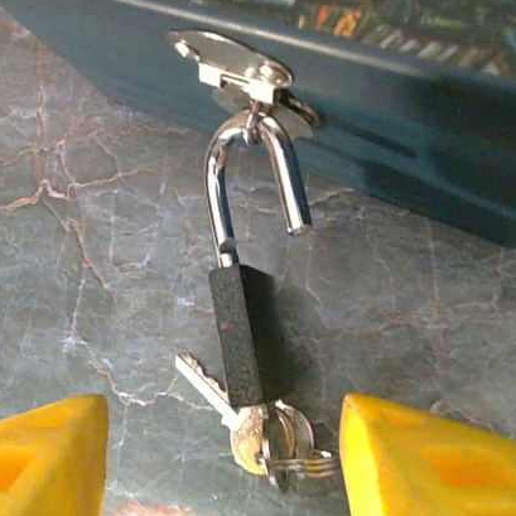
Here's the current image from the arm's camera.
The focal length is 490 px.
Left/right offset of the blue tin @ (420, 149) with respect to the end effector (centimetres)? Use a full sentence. Lining my fingers up with the blue tin @ (420, 149) takes a sideways move of 3.3 cm to the right.
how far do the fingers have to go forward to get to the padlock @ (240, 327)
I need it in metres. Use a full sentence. To be level with the padlock @ (240, 327), the gripper must still advance 0.020 m.
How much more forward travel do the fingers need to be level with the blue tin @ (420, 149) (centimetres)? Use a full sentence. The approach depth from the fingertips to the blue tin @ (420, 149) is about 1.2 cm.
